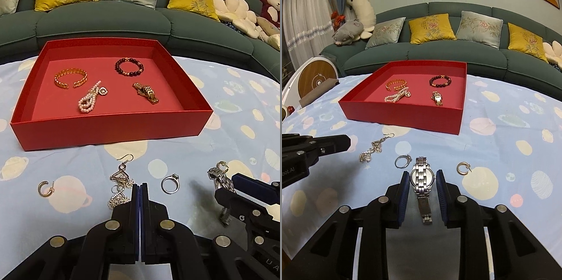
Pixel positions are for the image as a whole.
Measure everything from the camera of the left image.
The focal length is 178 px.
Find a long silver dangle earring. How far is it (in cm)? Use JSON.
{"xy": [120, 183], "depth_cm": 18.8}
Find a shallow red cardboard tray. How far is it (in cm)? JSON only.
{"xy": [109, 131], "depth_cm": 19.7}
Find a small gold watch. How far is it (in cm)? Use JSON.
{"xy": [146, 93], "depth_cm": 27.8}
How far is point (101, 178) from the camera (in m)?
0.188
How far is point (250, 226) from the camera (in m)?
0.102
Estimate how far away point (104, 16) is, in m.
0.700
